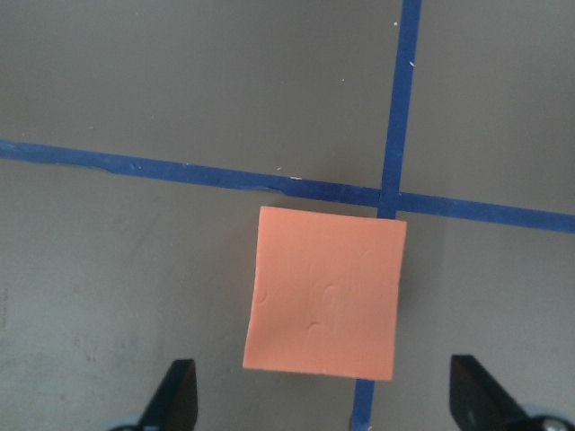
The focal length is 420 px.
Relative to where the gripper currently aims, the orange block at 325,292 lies 0 centimeters to the right and 3 centimeters up.
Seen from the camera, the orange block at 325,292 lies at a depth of 16 centimeters.
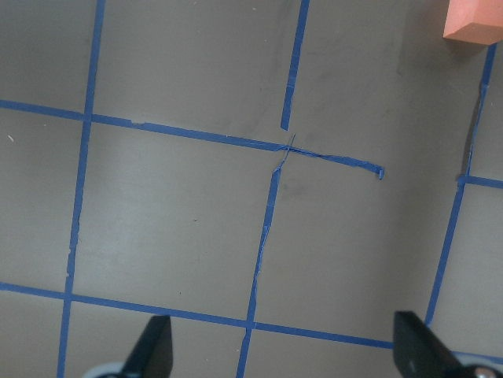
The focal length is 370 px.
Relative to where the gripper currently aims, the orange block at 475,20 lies 22 centimeters to the right and 21 centimeters up.
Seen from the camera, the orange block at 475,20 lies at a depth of 38 centimeters.
